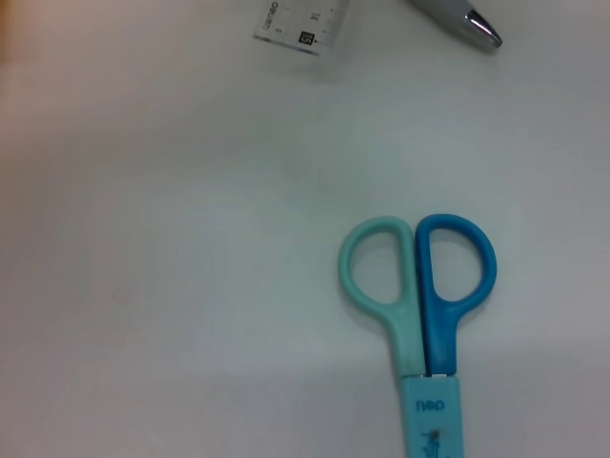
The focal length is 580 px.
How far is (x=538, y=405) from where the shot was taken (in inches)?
7.57

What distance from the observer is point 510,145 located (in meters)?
0.216

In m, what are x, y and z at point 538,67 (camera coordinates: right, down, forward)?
(0.091, -0.062, 0.223)

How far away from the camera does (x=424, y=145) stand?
0.717ft

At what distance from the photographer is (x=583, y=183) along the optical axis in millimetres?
210

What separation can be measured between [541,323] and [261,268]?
98 mm

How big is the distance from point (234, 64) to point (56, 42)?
2.99 inches

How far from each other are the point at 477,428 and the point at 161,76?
17.6 cm

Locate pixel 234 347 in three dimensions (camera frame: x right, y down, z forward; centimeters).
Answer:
(-2.2, 4.1, 20.5)

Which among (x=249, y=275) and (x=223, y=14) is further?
(x=223, y=14)

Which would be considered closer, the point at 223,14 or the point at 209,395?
the point at 209,395

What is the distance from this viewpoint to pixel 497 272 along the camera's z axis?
7.87 inches

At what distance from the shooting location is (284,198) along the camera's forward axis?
217 mm

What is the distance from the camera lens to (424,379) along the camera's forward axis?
189mm

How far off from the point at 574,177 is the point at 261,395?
0.135 meters

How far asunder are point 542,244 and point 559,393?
5.0 centimetres

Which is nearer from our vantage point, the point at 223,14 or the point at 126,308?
the point at 126,308

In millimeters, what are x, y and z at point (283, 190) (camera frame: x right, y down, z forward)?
(-6, -15, 218)

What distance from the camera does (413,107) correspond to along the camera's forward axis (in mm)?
223

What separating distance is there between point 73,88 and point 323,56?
10.1 centimetres

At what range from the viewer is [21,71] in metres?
0.240
